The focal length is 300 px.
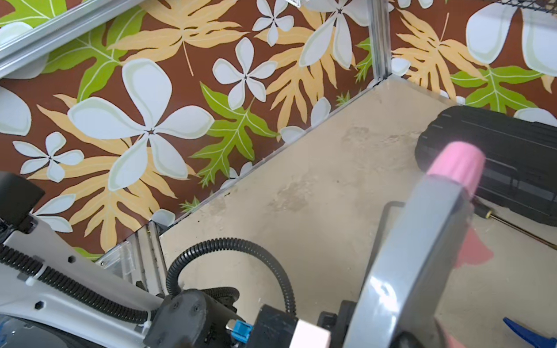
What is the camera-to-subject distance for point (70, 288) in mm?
233

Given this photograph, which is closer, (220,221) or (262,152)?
(220,221)

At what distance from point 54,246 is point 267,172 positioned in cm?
50.7

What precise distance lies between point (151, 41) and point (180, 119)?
152 millimetres

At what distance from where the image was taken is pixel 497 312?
1.277ft

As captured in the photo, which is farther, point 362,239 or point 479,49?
point 479,49

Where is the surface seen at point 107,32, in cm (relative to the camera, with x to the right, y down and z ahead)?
(-28.6, -22.1, 51.9)

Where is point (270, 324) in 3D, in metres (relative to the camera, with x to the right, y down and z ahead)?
(-0.004, 0.086, 0.179)

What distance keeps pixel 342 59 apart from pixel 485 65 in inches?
12.83

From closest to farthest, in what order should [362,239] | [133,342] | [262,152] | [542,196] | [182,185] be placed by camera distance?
[133,342] → [542,196] → [362,239] → [182,185] → [262,152]

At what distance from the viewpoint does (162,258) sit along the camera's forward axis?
2.182 feet

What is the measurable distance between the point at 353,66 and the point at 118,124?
23.07 inches

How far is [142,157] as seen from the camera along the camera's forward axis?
655mm

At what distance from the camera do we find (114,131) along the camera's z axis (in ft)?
1.98

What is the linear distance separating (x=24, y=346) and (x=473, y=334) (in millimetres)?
824

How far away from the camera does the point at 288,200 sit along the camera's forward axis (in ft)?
2.11

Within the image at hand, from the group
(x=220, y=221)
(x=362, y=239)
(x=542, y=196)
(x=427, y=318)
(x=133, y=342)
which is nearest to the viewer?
(x=427, y=318)

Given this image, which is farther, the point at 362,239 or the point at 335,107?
the point at 335,107

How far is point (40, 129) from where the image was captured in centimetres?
54.2

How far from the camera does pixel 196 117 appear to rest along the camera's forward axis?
0.67 metres

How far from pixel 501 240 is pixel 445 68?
39.4 cm

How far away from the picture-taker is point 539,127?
46.9 cm

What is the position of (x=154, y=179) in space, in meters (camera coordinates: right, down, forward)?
(-0.281, 0.013, 0.696)
